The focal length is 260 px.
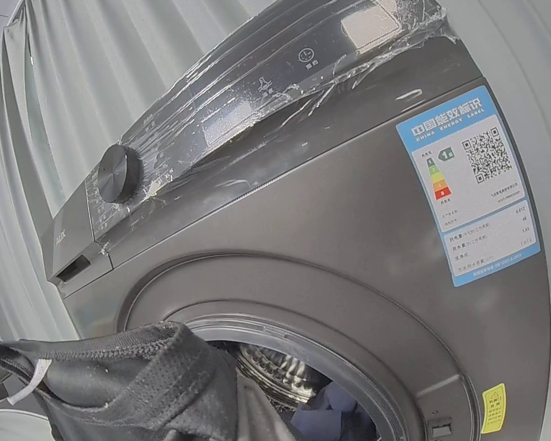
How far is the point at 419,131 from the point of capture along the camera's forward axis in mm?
153

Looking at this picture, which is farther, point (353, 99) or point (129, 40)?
point (129, 40)

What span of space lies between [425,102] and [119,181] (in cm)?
24.8

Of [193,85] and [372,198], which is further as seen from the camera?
[193,85]

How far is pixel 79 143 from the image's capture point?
38.09 inches

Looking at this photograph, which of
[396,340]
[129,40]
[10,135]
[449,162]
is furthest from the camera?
[10,135]

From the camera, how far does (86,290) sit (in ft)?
0.995

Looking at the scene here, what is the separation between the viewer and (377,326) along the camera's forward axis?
19.0 centimetres

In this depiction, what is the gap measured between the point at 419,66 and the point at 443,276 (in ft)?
0.432

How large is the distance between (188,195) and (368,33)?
177mm

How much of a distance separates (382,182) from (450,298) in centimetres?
9.1

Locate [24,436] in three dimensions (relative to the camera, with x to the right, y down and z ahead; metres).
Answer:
(-0.330, 0.299, 0.182)

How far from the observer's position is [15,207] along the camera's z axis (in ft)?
3.632

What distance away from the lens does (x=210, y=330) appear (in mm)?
238

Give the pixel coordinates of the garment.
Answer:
(131,373)

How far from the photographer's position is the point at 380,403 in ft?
0.624

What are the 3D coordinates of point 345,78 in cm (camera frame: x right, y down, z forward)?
(4.5, -8.7, 15.4)

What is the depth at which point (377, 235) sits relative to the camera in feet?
0.564
